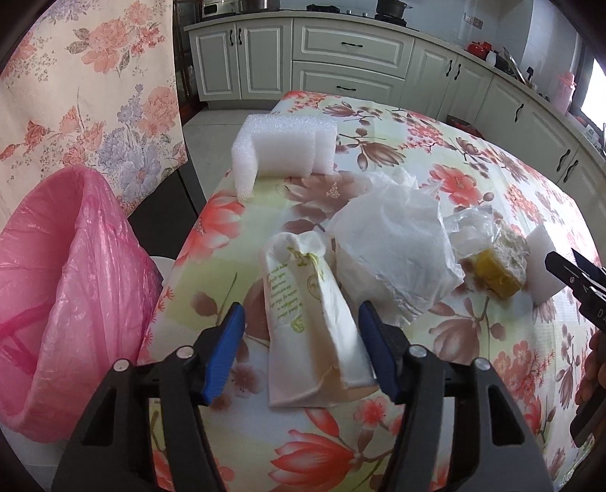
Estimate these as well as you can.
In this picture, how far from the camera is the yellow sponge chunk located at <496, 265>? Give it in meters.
0.140 meters.
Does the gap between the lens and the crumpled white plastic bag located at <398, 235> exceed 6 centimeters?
Yes.
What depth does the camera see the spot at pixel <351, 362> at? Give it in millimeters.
88 millimeters.
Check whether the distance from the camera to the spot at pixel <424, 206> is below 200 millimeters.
Yes.
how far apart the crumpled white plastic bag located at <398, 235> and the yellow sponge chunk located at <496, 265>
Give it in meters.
0.119 meters.
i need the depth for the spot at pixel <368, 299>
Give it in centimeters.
11.2 centimeters.
